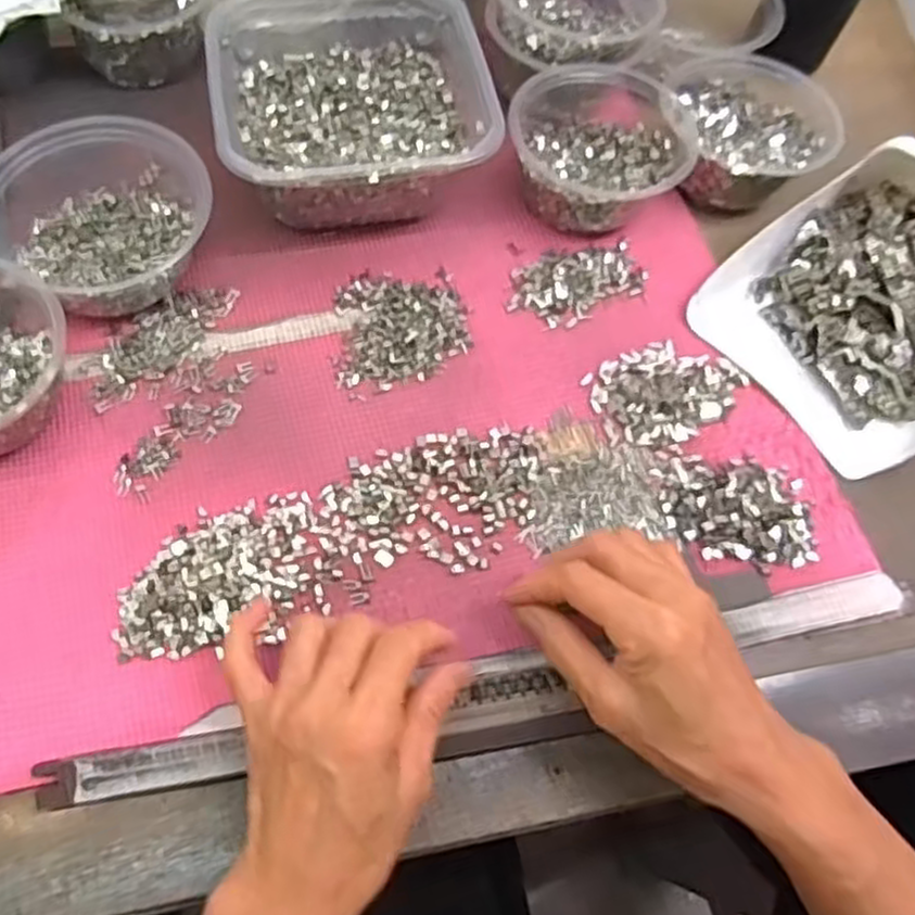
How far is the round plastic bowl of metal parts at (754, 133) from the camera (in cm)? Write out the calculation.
Edges: (667, 80), (843, 143)
True span ≈ 13.0 cm
Apparent span = sqrt((843 - 667)^2 + (143 - 80)^2) = 187 px
Focal length ≈ 810 px
Distance from the camera = focal length * true span / apparent span = 810 * 13.0 / 187 = 56.3 cm
